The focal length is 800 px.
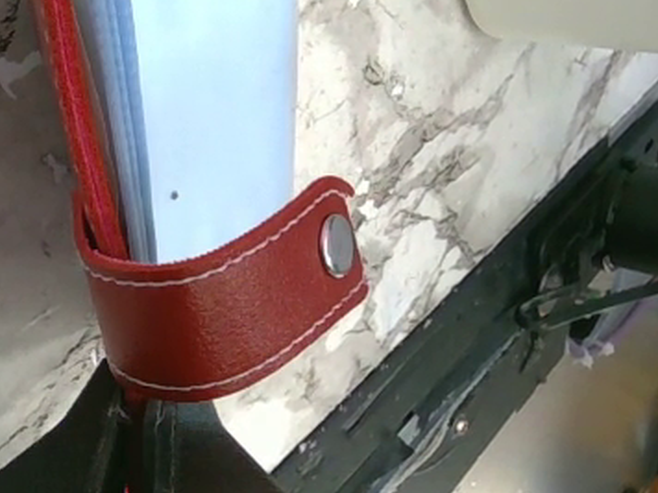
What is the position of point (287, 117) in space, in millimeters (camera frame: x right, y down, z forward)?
(-12, -35, 217)

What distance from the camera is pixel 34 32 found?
6.74 inches

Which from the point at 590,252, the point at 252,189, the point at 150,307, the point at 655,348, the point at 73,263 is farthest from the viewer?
the point at 655,348

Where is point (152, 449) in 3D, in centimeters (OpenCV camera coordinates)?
(-2.2, 2.5, 9.5)

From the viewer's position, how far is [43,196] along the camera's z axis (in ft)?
0.602

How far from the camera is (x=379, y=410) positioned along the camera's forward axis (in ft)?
1.174

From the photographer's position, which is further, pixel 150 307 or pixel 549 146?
pixel 549 146

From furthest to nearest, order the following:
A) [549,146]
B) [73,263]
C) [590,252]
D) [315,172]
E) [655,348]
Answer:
[655,348], [590,252], [549,146], [315,172], [73,263]

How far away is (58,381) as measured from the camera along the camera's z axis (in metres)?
0.200

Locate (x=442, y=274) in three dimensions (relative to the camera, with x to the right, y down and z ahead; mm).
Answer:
(49, 13, 374)

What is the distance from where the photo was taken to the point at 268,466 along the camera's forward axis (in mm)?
295

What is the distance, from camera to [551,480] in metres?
0.590

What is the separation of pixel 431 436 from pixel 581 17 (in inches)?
8.04

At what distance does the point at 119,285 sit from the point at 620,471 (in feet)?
2.420

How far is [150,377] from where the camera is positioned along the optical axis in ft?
0.355

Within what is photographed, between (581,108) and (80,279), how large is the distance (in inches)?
13.33

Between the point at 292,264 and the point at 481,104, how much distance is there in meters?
0.265

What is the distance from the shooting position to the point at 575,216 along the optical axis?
0.470 meters

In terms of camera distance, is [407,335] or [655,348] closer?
[407,335]

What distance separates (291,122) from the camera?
0.720 feet

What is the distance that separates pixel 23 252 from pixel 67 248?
13mm

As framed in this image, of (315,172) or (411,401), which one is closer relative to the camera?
(315,172)

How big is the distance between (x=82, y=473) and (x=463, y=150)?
294mm
